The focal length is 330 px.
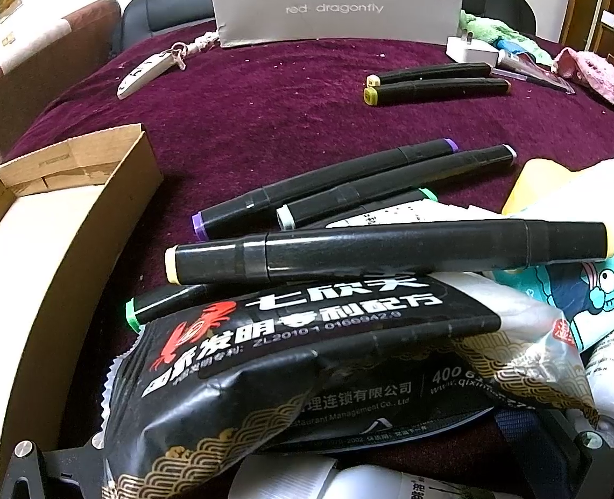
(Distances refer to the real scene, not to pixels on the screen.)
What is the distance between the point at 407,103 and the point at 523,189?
134mm

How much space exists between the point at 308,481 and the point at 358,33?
1.341 ft

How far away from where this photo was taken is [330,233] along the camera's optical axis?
9.0 cm

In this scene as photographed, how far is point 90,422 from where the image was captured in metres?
0.103

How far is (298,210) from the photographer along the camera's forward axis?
147mm

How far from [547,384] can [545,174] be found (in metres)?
0.111

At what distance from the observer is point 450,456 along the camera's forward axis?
8.7 cm

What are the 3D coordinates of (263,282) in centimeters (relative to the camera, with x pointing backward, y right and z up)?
(-9.2, -1.2, -0.9)

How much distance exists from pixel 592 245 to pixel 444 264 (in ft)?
0.168

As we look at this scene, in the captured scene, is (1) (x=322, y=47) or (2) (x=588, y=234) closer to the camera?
(2) (x=588, y=234)

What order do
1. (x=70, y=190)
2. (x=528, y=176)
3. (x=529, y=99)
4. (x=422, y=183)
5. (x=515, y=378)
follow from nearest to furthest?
1. (x=515, y=378)
2. (x=528, y=176)
3. (x=422, y=183)
4. (x=70, y=190)
5. (x=529, y=99)

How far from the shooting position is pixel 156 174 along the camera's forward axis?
18.2cm

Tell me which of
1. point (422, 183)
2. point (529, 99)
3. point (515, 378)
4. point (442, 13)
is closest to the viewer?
point (515, 378)

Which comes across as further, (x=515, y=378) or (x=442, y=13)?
(x=442, y=13)

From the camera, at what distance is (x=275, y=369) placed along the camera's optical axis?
0.056 meters

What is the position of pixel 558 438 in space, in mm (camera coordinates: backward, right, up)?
(-57, 65, -49)

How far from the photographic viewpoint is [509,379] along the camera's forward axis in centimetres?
6.1

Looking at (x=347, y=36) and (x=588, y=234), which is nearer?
(x=588, y=234)

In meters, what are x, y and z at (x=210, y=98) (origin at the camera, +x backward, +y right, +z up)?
(-0.262, -0.088, 0.133)

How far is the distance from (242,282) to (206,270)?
0.037 ft

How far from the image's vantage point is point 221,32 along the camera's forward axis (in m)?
0.338

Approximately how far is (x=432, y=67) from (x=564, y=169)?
169mm

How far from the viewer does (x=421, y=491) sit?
0.218 feet
